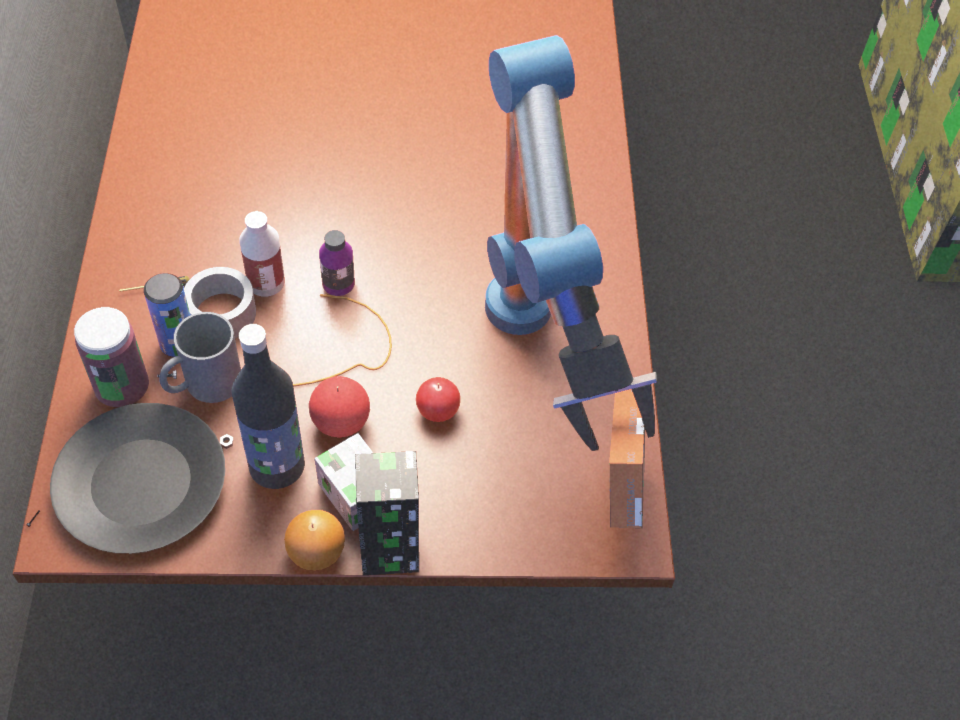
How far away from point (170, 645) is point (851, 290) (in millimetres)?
1811

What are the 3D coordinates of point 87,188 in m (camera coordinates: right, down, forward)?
(-0.914, -0.399, 2.883)

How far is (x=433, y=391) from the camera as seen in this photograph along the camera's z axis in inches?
66.73

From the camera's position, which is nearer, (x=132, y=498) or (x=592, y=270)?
(x=592, y=270)

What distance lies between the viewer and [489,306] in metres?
1.813

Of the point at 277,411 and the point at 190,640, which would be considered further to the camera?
the point at 190,640

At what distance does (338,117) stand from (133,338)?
1.983 ft

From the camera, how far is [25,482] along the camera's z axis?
2472 millimetres

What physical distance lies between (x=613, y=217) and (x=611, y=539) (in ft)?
1.860

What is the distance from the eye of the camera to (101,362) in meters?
1.630

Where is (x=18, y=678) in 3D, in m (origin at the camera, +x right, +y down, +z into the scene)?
(-0.905, 0.625, 2.429)

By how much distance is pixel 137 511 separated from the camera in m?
1.632

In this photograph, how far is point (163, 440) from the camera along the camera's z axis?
1694mm

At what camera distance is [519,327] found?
71.10 inches

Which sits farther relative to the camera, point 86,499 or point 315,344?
point 315,344

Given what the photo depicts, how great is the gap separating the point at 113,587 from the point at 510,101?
1534mm

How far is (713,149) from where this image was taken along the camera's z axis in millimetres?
3330
